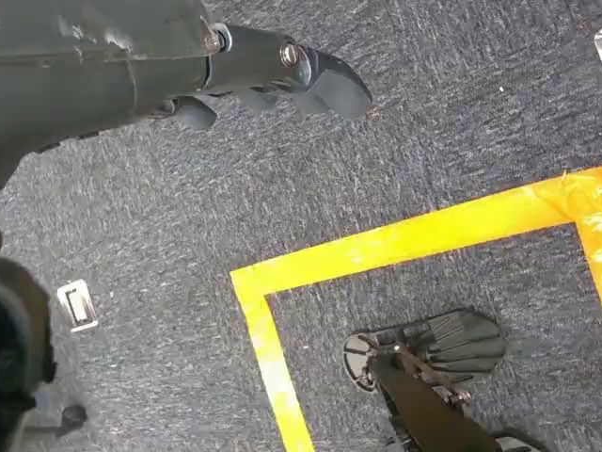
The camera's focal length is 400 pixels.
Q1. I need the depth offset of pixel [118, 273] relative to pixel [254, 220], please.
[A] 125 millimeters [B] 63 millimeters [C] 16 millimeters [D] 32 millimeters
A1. [A] 125 millimeters

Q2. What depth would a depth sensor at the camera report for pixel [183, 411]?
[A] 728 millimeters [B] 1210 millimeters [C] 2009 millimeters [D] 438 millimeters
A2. [A] 728 millimeters

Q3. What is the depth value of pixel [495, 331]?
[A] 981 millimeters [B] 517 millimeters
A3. [B] 517 millimeters

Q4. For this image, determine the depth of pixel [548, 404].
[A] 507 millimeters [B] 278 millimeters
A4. [A] 507 millimeters

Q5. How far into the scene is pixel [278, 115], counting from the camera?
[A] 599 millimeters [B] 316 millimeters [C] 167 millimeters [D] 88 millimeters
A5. [A] 599 millimeters

